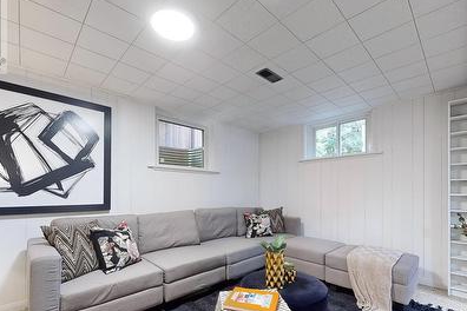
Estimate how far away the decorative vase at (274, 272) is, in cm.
190.1
